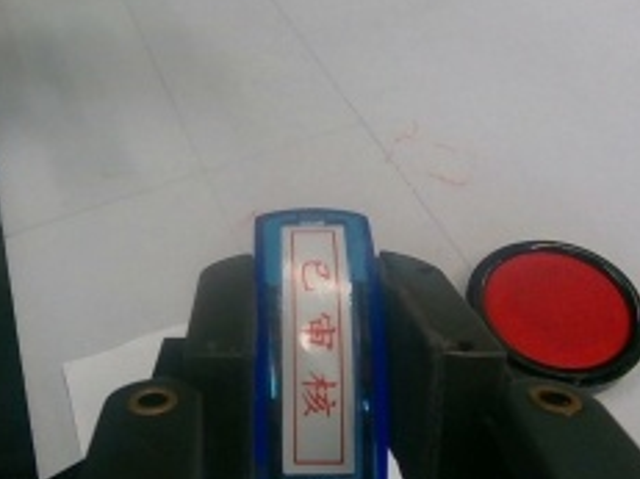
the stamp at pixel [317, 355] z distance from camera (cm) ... 9.2
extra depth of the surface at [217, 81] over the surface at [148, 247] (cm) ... 7.8
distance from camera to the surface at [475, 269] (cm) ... 26.3
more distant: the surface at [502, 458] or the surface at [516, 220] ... surface at [516, 220]
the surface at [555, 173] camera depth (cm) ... 31.5
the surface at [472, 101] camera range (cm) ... 35.0
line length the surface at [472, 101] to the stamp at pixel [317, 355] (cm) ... 28.7
